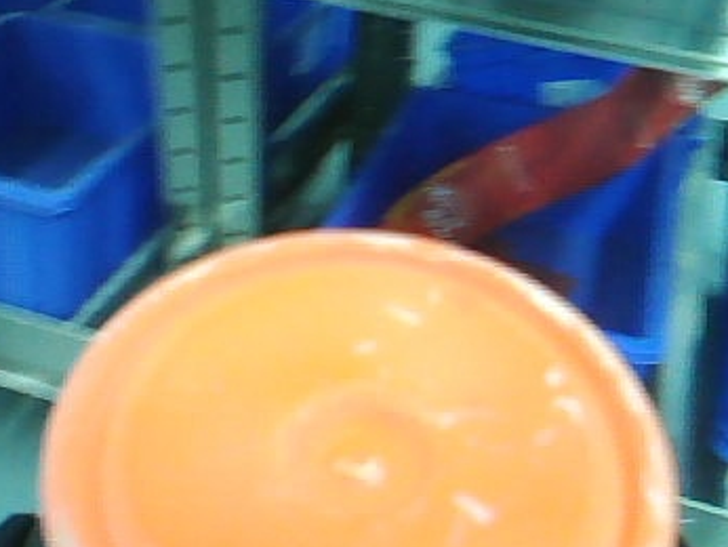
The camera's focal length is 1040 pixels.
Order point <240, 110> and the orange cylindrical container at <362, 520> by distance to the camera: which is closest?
the orange cylindrical container at <362, 520>
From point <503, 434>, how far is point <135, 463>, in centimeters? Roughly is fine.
3 centimeters
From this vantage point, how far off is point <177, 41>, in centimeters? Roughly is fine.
96 centimeters
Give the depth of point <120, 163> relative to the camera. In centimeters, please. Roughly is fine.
112 centimeters
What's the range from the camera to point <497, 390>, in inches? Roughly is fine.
4 inches
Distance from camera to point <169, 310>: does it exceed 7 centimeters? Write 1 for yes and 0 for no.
1
